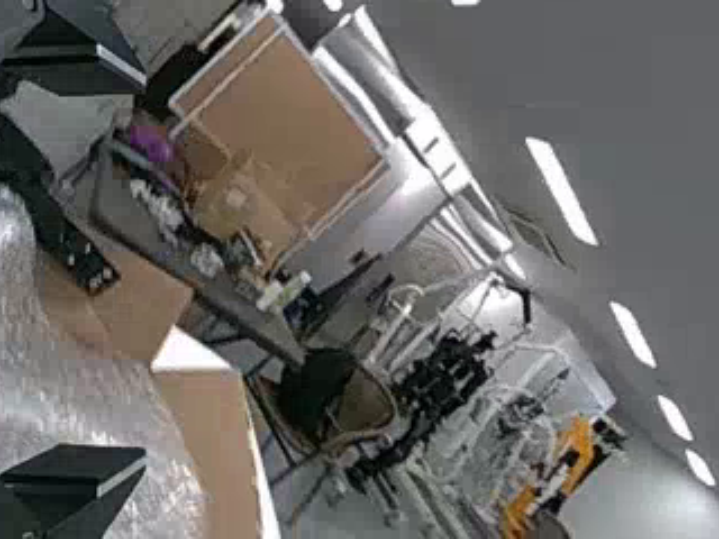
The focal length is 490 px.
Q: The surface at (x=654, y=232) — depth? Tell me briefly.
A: It's 3.5 m away.
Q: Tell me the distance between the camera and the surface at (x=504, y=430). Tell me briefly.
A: Roughly 3.8 m from the viewpoint.
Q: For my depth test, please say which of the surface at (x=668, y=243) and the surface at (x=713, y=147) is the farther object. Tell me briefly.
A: Farther: the surface at (x=668, y=243)
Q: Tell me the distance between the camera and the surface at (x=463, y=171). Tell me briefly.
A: Estimated at 4.8 m.
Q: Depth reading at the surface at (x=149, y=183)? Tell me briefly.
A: It's about 1.6 m away.
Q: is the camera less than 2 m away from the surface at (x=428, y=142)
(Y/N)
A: N
